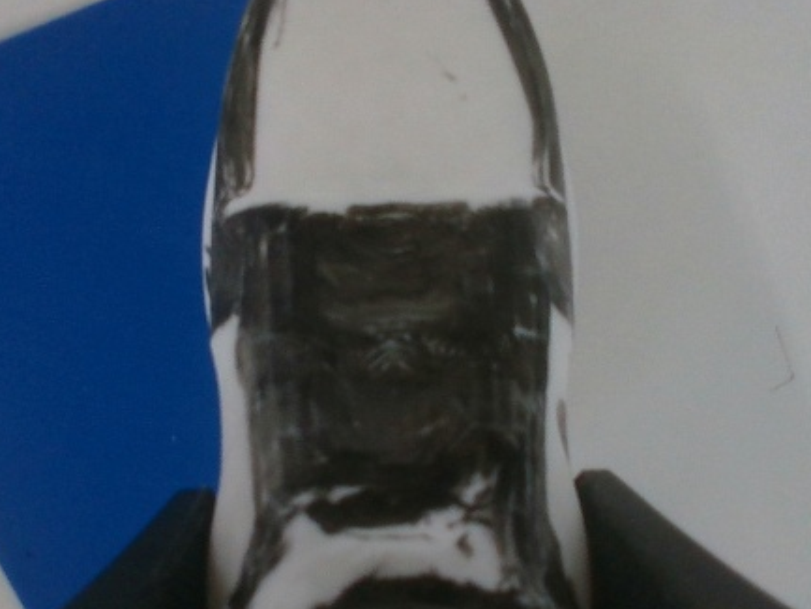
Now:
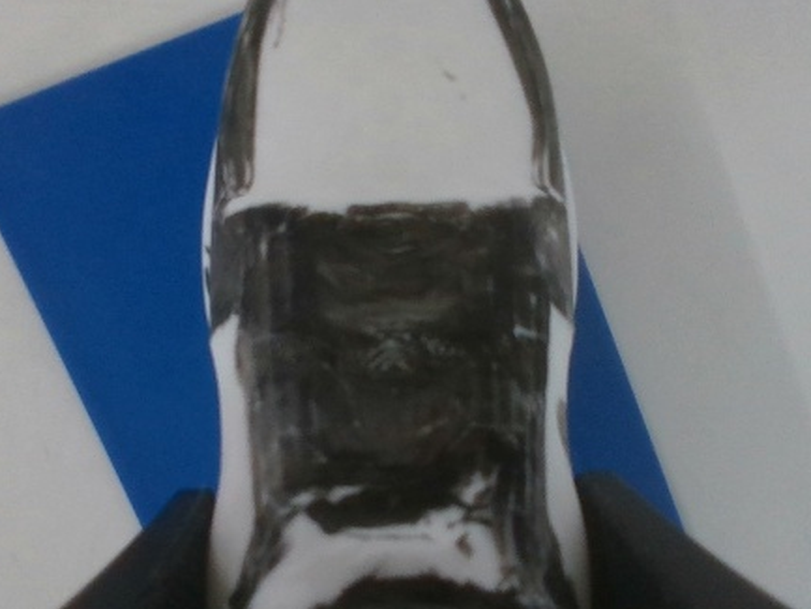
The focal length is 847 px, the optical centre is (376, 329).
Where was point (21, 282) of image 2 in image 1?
out of view
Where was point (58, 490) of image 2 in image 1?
out of view
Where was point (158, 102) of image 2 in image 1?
out of view
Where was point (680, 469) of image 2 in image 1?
hidden
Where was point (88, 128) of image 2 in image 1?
out of view
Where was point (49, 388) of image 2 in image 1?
out of view
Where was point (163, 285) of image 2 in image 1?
out of view
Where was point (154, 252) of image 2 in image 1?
out of view
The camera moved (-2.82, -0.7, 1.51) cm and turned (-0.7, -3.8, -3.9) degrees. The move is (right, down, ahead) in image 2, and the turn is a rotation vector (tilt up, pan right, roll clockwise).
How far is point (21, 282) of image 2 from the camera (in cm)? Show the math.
Match in image 1: out of view, so can't triangulate
Estimated depth ~ 16.5 cm
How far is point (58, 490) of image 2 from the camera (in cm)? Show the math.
Match in image 1: out of view, so can't triangulate
Estimated depth ~ 17.2 cm
